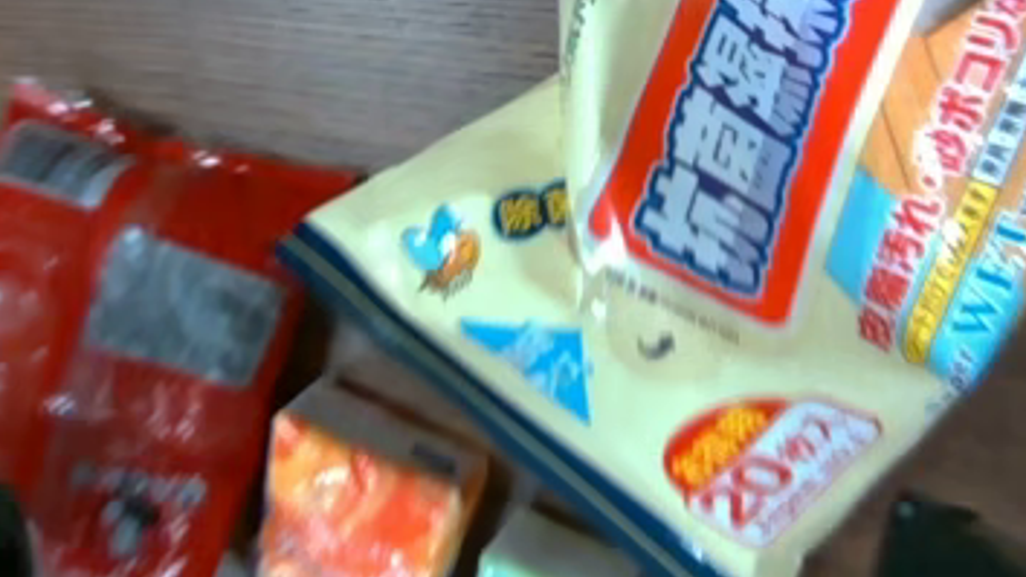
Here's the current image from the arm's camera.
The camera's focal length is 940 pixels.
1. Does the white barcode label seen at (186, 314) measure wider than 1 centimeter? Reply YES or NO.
YES
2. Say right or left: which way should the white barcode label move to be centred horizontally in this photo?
right
